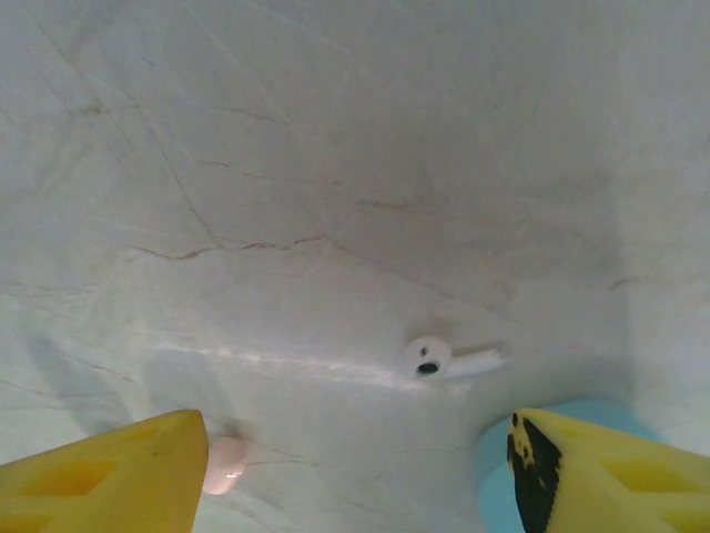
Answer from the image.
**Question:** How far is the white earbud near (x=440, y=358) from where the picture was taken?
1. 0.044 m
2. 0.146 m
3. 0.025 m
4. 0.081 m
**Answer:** 2. 0.146 m

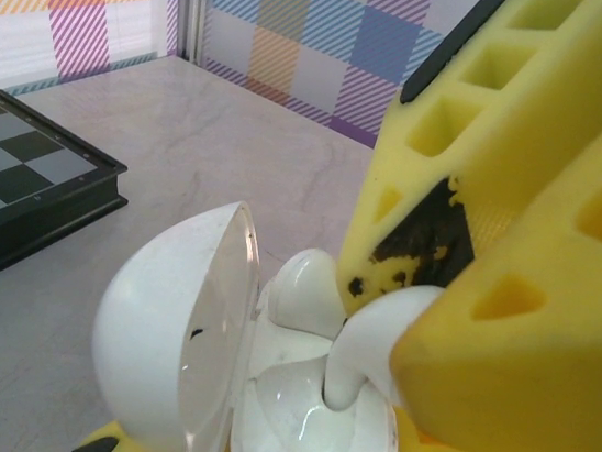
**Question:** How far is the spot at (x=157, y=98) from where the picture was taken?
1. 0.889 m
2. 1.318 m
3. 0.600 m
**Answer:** 3. 0.600 m

